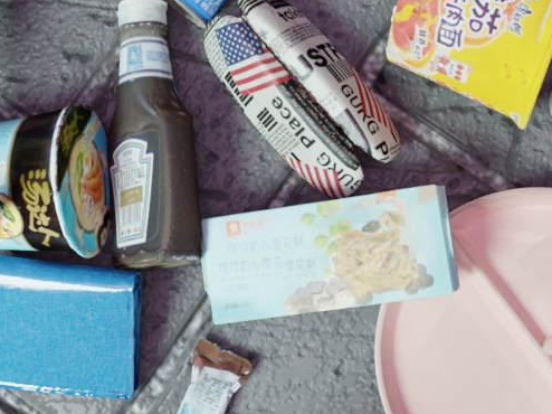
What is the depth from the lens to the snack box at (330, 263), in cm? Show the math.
Opposite edges: (202, 273), (452, 237)
Real size parallel to the image plane ≈ 17.6 cm
Size in pixels = √((452 − 202)² + (273 − 237)²) = 253 px
Focal length ≈ 1030 px
Depth = focal length × real size ÷ size in pixels = 1030 × 17.6 ÷ 253 = 71.7 cm
